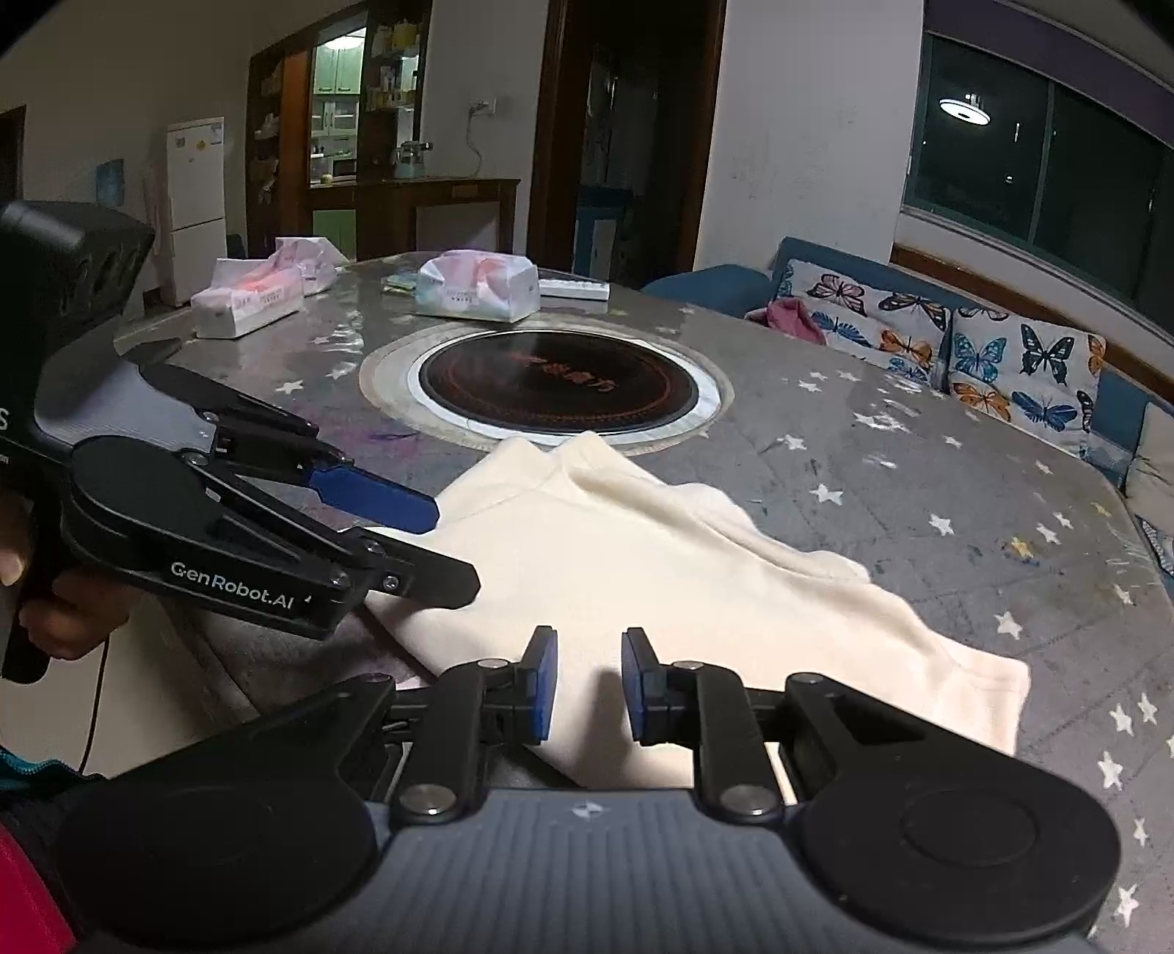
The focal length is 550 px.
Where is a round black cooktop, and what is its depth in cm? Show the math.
Location: (540, 382)
Edge pixels: (420, 381), (694, 381)
Span in pixels = 694 - 420 = 274 px
True span ≈ 23.5 cm
Distance = focal length * true span / span in pixels = 550 * 23.5 / 274 = 47.2 cm
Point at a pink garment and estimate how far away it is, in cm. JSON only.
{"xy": [789, 316], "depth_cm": 151.9}
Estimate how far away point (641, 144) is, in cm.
316.1
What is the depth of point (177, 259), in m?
2.698
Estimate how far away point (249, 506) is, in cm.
13.7
